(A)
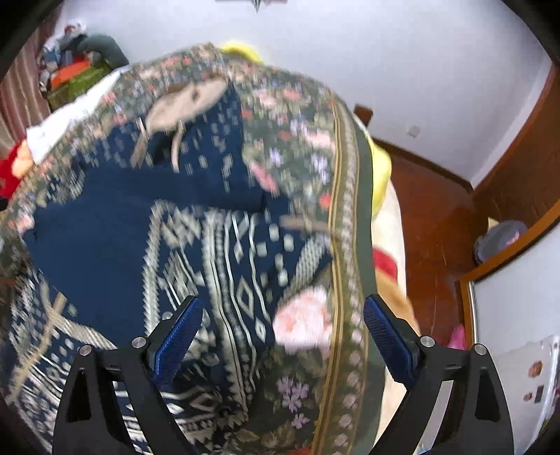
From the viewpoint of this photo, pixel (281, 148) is 29 centimetres away.
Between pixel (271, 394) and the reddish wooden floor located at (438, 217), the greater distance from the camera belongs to the reddish wooden floor located at (438, 217).
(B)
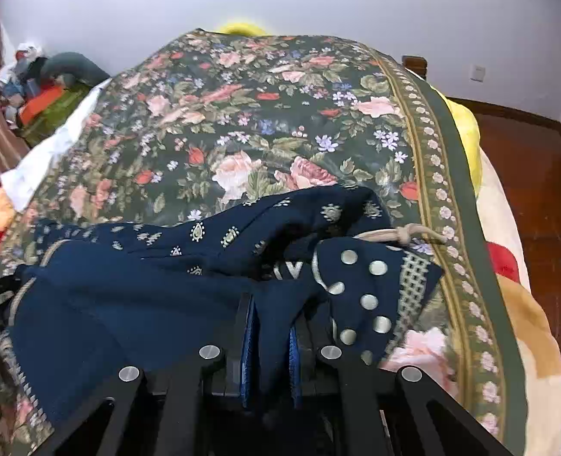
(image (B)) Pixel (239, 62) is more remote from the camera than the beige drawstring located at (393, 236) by 32 centimetres.
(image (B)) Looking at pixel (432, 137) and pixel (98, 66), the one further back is pixel (98, 66).
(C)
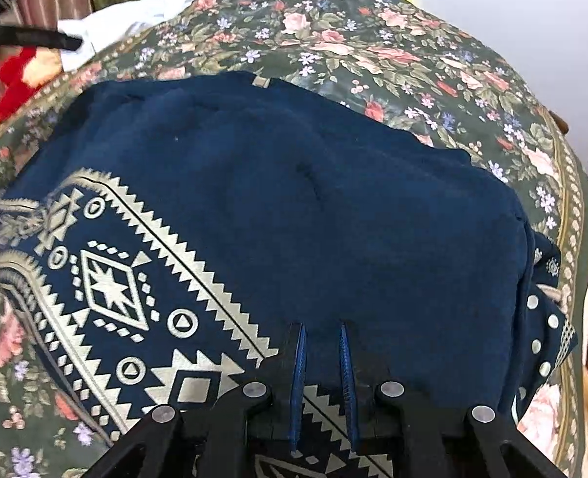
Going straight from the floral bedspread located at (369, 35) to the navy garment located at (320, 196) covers 43 centimetres.
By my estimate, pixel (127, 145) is 17 centimetres from the camera.
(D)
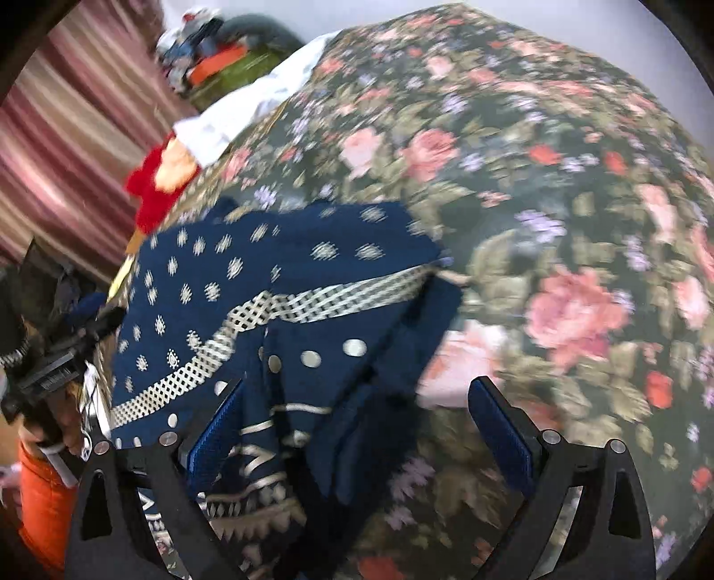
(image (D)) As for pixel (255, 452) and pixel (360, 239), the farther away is pixel (360, 239).
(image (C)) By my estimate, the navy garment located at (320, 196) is 14 centimetres from the camera.
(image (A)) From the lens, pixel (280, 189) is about 26 centimetres away.
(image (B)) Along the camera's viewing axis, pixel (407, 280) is 12 centimetres out.
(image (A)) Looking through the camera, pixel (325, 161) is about 29 centimetres away.
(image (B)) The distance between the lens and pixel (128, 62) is 116 centimetres.
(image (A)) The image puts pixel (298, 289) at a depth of 17 centimetres.
